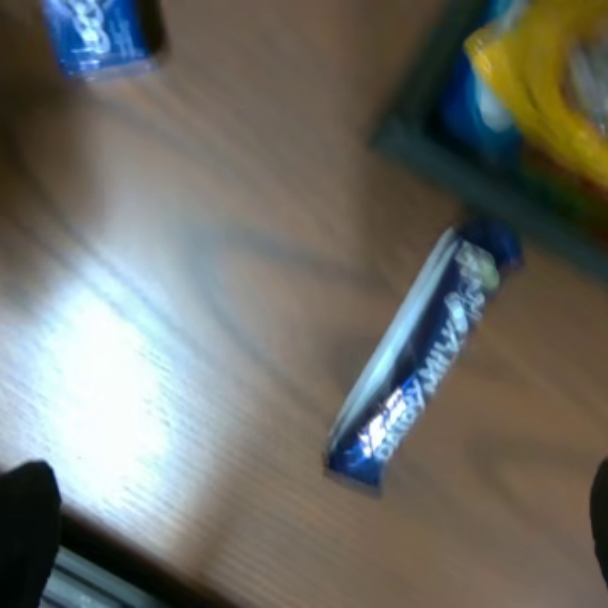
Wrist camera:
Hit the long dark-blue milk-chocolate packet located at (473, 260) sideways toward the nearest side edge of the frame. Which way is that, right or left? right
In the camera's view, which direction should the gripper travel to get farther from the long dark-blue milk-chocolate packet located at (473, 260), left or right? left
